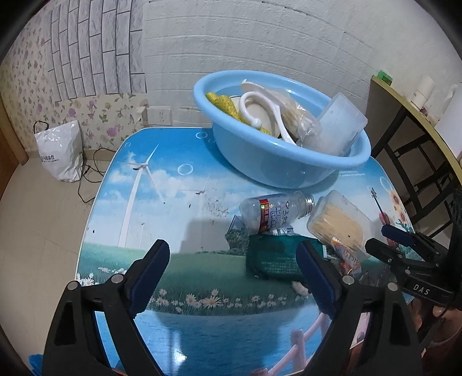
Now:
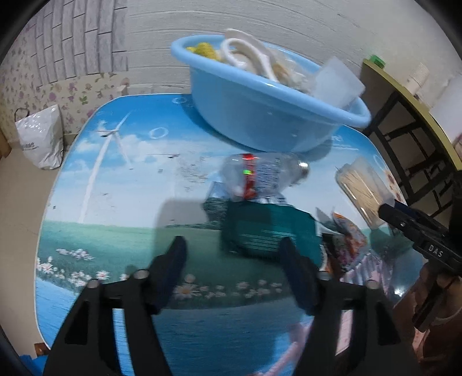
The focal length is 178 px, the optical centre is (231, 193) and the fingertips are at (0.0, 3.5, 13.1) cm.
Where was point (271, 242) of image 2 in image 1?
[285, 267]
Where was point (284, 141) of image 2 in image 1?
[294, 179]
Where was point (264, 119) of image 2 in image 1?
[276, 165]
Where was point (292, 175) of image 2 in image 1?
[299, 211]
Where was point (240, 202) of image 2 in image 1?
[257, 235]
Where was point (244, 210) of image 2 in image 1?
[263, 243]
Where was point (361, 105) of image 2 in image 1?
[364, 139]
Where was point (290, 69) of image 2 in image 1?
[299, 117]
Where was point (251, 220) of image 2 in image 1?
[268, 250]
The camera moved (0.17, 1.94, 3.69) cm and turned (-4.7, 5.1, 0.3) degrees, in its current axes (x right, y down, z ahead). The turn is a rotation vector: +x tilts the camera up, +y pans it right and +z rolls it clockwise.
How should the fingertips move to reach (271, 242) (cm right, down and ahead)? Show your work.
In image 1: (285, 267)
Lens distortion: small
Corrected for the turn = (285, 267) rotated by (4.7, -5.1, -0.3) degrees = (267, 249)
Shift in y = 249 − 242 = 7 px, too small to triangulate
Depth by eye ≈ 12.8 cm
Right of the camera ≈ 3.0 cm
Down from the camera ≈ 3.7 cm
From the fingertips = (right, down, depth) − fingertips = (3.0, 3.7, 12.8) − (0.0, 3.5, 13.1) = (3.0, 0.2, -0.3) cm
Between the fingers? maybe
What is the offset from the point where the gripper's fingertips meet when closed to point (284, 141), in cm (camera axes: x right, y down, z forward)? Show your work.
In image 1: (294, 179)
Lens distortion: too large to triangulate
Depth by eye ≈ 16.4 cm
Right of the camera ≈ 5.2 cm
Down from the camera ≈ -5.1 cm
From the fingertips = (right, down, depth) − fingertips = (5.2, -5.1, 16.4) − (0.0, 3.5, 13.1) = (5.2, -8.6, 3.3) cm
Between the fingers? no
